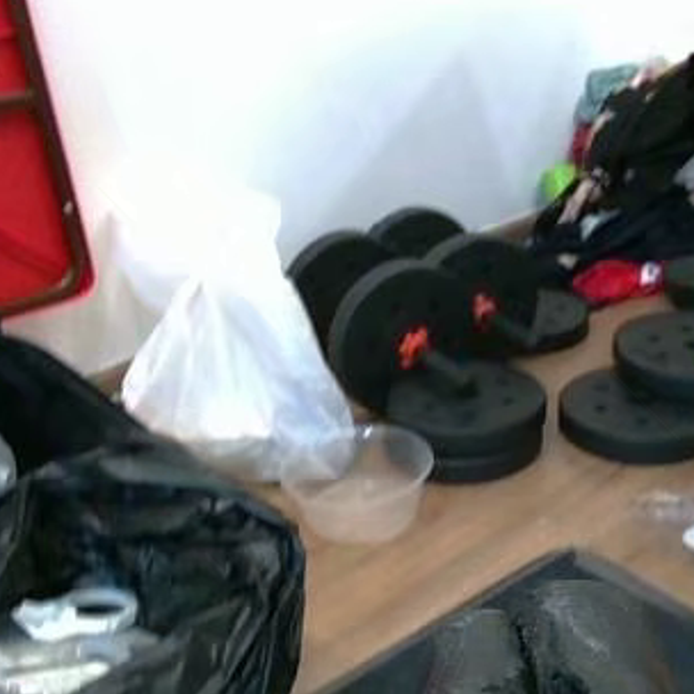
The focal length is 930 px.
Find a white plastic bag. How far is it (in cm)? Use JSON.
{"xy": [231, 377], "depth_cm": 109.0}
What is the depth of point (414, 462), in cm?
107.4
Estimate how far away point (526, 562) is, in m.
0.973
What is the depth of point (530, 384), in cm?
116.0
